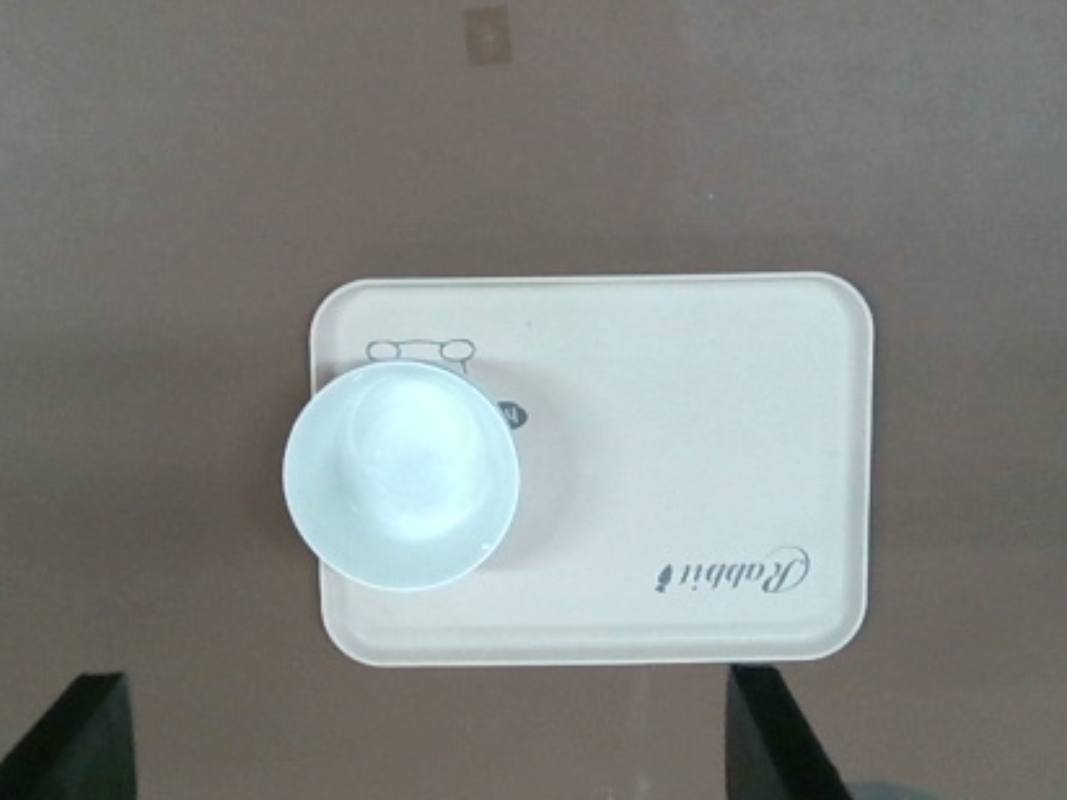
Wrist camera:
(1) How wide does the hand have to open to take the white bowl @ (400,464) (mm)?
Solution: Somewhere near 118 mm.
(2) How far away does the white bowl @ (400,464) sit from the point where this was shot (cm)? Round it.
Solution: About 54 cm from the camera.
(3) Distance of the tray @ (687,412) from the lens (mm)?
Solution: Depth: 556 mm.
